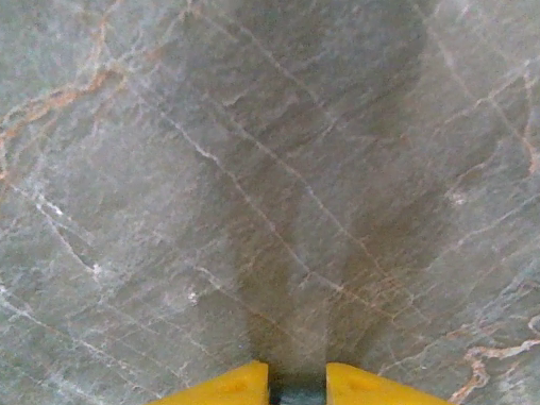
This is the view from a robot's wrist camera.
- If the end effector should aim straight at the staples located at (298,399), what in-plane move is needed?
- 0.1 cm left / 0.4 cm down
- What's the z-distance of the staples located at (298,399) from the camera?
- 9.5 cm
